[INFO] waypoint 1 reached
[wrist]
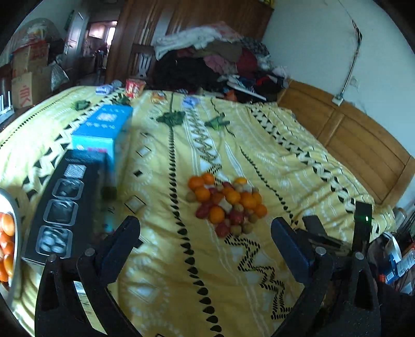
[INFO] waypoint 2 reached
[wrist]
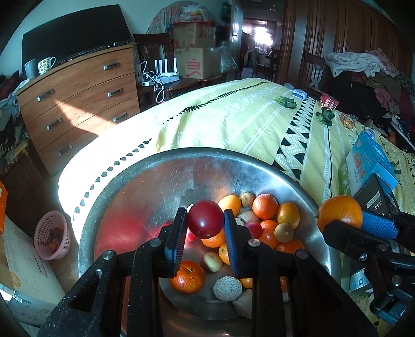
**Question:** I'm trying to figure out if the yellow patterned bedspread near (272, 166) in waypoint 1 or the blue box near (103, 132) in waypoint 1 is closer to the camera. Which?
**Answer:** blue box

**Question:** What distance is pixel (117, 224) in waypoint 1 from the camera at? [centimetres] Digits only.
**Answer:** 22.5

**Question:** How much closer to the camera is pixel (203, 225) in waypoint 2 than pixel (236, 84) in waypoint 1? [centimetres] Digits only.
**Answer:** 129.9

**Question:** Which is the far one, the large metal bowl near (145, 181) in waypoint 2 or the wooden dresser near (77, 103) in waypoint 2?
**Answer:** wooden dresser

